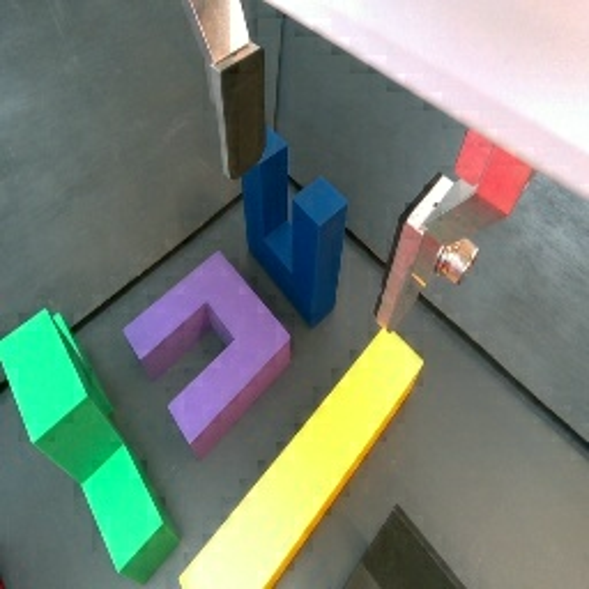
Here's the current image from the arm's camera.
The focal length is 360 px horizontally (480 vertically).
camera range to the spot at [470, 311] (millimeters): 329
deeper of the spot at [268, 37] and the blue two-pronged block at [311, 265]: spot at [268, 37]
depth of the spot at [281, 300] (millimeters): 350
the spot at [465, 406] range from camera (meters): 0.301
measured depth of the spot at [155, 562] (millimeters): 236
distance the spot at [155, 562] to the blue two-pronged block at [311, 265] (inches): 7.5
